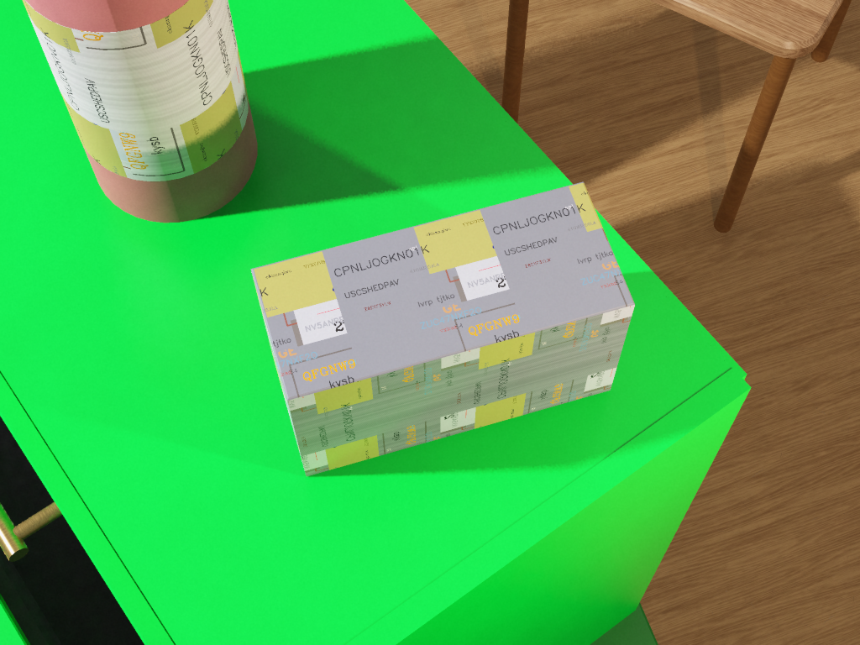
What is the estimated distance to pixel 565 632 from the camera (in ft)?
2.942

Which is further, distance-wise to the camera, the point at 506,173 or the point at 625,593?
the point at 625,593

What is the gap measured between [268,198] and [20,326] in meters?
0.142

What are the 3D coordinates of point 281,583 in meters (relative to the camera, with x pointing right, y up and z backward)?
(-0.068, -0.120, -0.614)

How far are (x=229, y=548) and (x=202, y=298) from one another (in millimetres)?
133

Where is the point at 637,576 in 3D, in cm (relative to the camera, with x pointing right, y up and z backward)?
(14.0, -17.2, -90.4)

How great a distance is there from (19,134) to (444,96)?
0.761 feet

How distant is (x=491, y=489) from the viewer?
63.4 centimetres

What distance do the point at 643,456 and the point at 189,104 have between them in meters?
0.271

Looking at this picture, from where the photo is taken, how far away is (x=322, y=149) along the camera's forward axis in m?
0.721

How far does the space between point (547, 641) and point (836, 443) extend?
1161 millimetres

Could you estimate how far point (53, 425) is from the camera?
64.9 centimetres

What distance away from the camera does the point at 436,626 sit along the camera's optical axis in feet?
2.047

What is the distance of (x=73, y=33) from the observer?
1.856ft

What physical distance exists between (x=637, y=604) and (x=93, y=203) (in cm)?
53.5

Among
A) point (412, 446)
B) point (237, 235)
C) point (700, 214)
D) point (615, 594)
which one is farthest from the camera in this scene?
point (700, 214)

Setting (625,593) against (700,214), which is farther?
(700,214)

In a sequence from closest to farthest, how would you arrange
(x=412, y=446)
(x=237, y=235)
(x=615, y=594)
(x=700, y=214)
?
(x=412, y=446)
(x=237, y=235)
(x=615, y=594)
(x=700, y=214)

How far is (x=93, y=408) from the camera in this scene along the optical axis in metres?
0.653

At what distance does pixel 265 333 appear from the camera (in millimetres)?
671

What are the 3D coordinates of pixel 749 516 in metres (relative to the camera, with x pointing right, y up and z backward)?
(0.447, -0.271, -1.869)

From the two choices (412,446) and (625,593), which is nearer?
(412,446)

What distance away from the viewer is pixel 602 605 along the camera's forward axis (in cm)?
90.5
